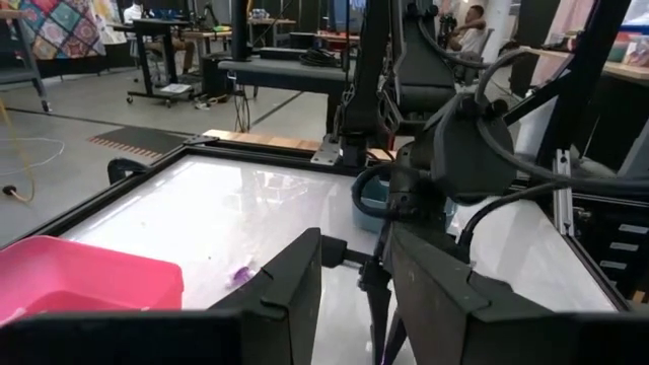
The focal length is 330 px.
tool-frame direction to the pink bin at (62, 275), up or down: down
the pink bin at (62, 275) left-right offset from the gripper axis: left by 29.8 centimetres
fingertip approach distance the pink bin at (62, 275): 20.0 centimetres
